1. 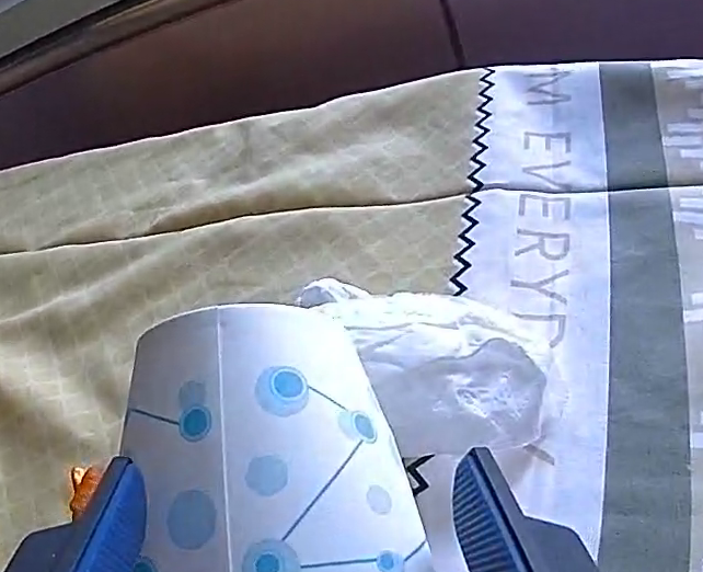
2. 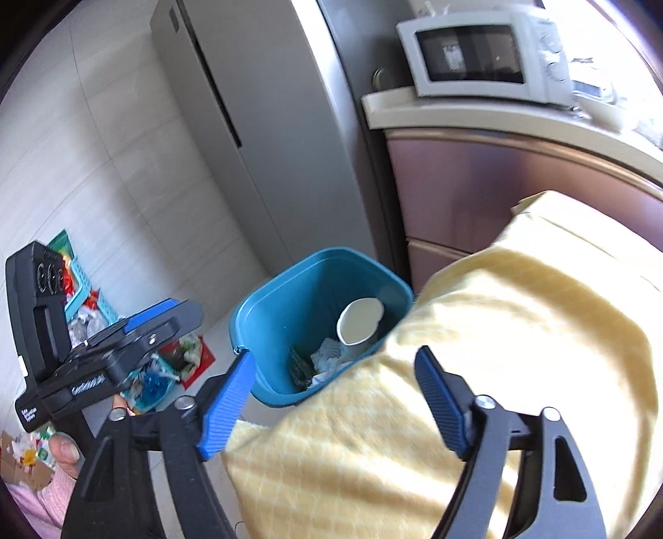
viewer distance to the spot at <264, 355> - 34.4 centimeters
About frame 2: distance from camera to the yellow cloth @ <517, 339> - 13.4 centimeters
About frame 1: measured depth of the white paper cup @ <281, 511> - 11.4 centimeters
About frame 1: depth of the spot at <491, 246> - 22.3 centimeters
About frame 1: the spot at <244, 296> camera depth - 24.8 centimeters
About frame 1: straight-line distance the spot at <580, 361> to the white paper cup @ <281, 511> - 10.5 centimeters
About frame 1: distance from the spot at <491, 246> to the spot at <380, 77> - 37.1 centimeters
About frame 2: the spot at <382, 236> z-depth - 71.1 centimeters
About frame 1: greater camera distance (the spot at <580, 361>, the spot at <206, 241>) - The spot at <206, 241>
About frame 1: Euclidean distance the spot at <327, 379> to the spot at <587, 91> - 18.8 centimeters
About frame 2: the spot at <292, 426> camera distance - 14.3 centimeters
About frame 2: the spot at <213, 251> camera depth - 128.8 centimeters
